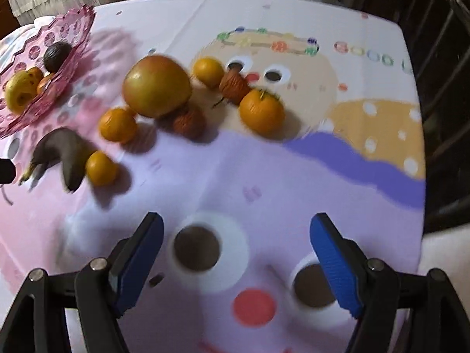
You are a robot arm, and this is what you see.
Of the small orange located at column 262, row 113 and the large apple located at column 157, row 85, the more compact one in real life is the small orange.
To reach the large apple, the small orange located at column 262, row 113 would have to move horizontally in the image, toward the left.
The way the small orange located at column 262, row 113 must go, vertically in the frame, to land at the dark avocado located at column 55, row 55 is up.
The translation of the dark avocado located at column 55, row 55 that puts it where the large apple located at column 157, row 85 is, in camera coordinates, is 20.8 centimeters to the right, 9.1 centimeters down and 7.7 centimeters back.
